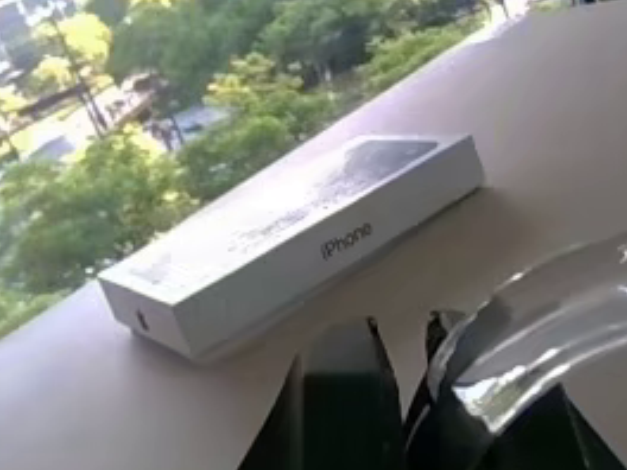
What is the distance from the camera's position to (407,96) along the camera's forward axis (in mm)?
635

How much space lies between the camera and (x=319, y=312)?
0.389 m

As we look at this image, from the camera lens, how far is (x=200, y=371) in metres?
0.378

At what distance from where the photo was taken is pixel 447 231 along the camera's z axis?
1.355 ft

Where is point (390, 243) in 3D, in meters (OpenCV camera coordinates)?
(0.036, 0.003, 0.427)

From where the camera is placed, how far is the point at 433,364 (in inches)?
3.21

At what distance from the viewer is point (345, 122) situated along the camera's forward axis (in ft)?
2.086

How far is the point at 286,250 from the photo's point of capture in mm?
410

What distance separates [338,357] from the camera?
8.0 cm

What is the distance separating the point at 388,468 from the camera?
2.69 inches
